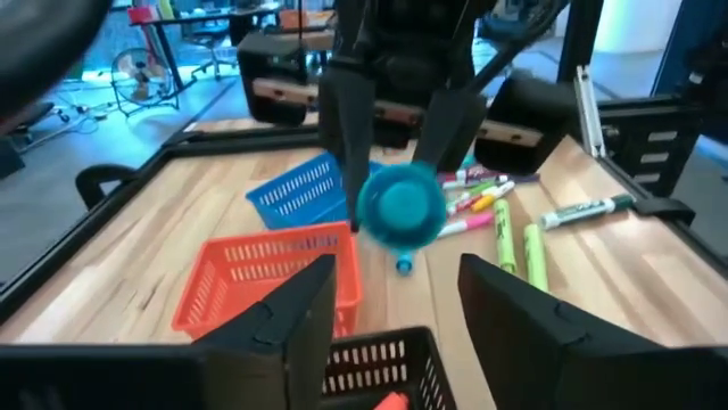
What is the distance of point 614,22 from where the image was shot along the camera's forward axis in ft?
12.352

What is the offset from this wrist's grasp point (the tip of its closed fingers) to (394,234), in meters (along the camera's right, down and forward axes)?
(0.000, -0.010, 0.021)

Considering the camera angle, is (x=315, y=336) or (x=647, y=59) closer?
(x=315, y=336)

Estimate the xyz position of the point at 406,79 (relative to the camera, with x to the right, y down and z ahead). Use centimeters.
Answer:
(2.2, -7.1, 20.1)

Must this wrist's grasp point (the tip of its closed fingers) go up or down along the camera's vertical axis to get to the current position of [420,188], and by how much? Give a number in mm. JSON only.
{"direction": "up", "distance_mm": 26}

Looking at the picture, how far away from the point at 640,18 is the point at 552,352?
485.6 centimetres

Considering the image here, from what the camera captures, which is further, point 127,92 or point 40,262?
point 127,92

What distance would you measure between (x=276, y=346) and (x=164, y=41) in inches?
199.87

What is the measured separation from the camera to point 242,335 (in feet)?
0.200

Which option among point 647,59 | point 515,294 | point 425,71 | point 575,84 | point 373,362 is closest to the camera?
point 515,294

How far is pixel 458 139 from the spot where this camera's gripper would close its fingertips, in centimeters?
11.4

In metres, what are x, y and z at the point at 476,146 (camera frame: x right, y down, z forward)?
(0.070, -0.040, 0.237)

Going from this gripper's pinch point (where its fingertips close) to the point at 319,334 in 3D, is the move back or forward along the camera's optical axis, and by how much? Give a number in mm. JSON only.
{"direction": "back", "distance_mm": 27}

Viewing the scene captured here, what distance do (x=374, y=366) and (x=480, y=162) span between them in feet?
0.538

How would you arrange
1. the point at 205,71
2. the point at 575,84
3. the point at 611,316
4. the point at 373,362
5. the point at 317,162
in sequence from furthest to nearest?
the point at 205,71, the point at 575,84, the point at 317,162, the point at 611,316, the point at 373,362

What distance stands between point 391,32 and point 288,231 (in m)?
0.234

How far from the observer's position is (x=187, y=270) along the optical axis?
42.6 centimetres

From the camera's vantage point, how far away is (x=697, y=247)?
0.378 meters

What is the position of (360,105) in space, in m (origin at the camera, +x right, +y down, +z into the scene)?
(-0.003, -0.053, 0.189)

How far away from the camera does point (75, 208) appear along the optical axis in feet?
7.542

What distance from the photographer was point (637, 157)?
656 mm

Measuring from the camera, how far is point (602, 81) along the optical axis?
3.289 meters

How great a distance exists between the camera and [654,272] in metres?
0.357

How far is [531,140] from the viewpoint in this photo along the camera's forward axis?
21.3cm

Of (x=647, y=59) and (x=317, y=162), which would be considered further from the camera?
(x=647, y=59)

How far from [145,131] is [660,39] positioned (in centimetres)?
502.8

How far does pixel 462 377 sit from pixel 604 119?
0.562 meters
